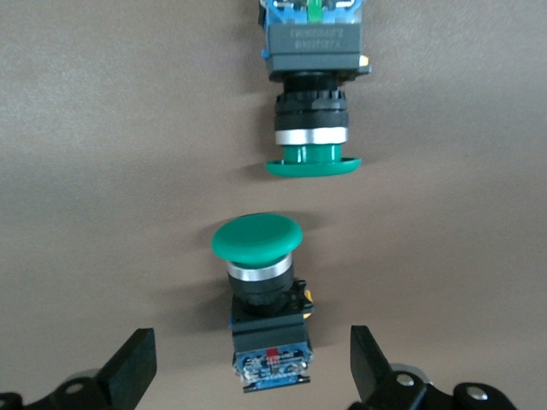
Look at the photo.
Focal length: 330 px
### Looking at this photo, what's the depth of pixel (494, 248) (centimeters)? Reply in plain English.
I'd say 17.5cm.

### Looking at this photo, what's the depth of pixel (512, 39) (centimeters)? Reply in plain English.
I'd say 14.6cm.

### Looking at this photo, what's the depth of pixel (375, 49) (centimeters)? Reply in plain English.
I'd say 14.3cm.

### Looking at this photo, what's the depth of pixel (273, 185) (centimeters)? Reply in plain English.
I'd say 15.6cm.

